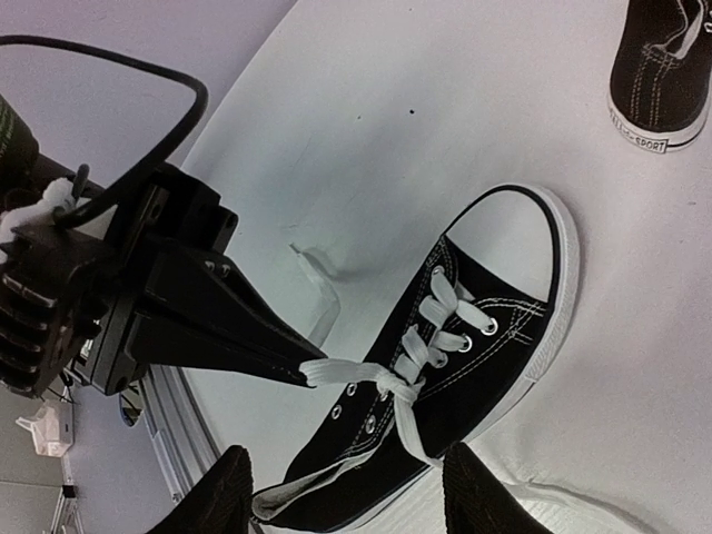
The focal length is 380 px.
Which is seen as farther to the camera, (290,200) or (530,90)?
(290,200)

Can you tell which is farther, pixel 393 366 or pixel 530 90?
pixel 530 90

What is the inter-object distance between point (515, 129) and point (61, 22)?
1.988ft

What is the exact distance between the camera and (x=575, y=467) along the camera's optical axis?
0.510ft

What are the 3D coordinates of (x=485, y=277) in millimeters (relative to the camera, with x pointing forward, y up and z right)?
(182, -5, 68)

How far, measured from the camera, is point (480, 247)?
0.19 meters

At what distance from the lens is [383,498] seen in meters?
0.19

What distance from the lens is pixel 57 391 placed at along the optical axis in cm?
62.8

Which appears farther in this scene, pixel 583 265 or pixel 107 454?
pixel 107 454

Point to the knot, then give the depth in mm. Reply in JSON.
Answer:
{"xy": [396, 386], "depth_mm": 168}

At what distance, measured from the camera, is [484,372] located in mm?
178

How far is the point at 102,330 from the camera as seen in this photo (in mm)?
129

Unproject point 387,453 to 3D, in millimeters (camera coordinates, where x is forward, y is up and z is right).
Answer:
(184, -97, 21)

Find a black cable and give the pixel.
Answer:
[134, 67]

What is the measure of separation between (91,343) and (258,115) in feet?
1.33

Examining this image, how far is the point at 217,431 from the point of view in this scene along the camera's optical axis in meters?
0.34

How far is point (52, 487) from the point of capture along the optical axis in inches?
41.52

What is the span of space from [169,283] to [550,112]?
0.25m

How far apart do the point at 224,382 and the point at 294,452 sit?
0.378ft
